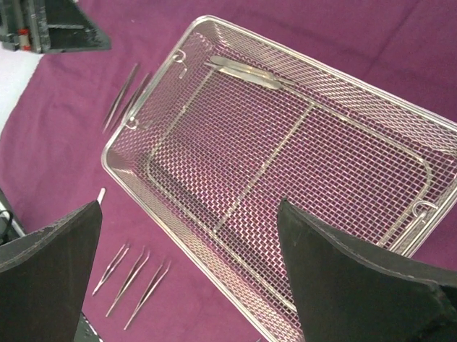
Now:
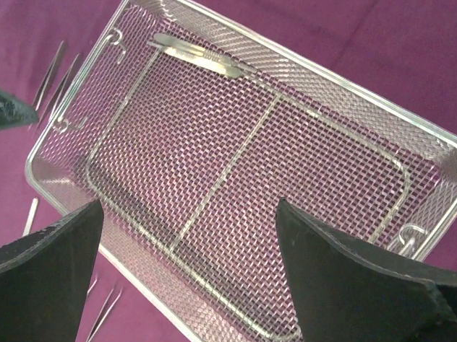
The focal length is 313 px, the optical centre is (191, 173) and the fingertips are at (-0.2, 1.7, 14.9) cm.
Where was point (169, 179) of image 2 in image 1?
[216, 173]
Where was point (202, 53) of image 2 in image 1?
[250, 70]
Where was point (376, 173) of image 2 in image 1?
[399, 167]
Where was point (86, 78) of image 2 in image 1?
[154, 88]
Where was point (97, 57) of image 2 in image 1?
[164, 72]
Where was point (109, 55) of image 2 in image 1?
[174, 71]
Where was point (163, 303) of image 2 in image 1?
[212, 273]
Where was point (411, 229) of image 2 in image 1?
[424, 204]
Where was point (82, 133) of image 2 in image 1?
[147, 134]
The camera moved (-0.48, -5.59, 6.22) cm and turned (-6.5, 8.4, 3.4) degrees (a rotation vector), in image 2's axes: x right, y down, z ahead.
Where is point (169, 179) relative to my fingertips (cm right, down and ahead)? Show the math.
Match in image 1: (216, 173)
Lens distortion: small
With the camera's turn undone = (216, 173) rotated by (6.5, -8.4, -3.4) degrees = (169, 137)
Parallax in y = 137 - 179 = -42 px
Pixels from centre = 137 - 173 = -36 px
Depth = (focal length × move down - pixels from centre × move ahead) / parallax = (313 × (-5.59) - (-36) × 6.22) / (-42) = (-1749.67 - (-223.92)) / (-42) = -1525.75 / (-42) = 36.3 cm
Right of the camera = (x - centre x) × depth / focal length = (169 - 191) × 36.3 / 313 = -2.6 cm
Down from the camera = (y - centre y) × depth / focal length = (179 - 173) × 36.3 / 313 = 0.7 cm
Offset = (right, down, depth) - fingertips = (-2.6, 0.7, 36.3) - (-0.2, 1.7, 14.9) = (-2.4, -1.0, 21.4) cm
Is that point where the fingertips would close? no
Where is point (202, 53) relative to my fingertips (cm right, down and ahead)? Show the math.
Match in image 1: (250, 70)
Lens distortion: small
With the camera's turn undone = (250, 70) rotated by (6.5, -8.4, -3.4) degrees = (198, 29)
Parallax in y = 29 - 53 = -24 px
Pixels from centre = 29 - 173 = -144 px
Depth = (focal length × move down - pixels from centre × move ahead) / parallax = (313 × (-5.59) - (-144) × 6.22) / (-24) = (-1749.67 - (-895.68)) / (-24) = -853.99 / (-24) = 35.6 cm
Right of the camera ≈ 1.3 cm
Down from the camera ≈ -13.8 cm
Offset = (right, down, depth) - fingertips = (1.3, -13.8, 35.6) - (-0.2, 1.7, 14.9) = (1.5, -15.5, 20.7) cm
Is that point where the fingertips would close? no
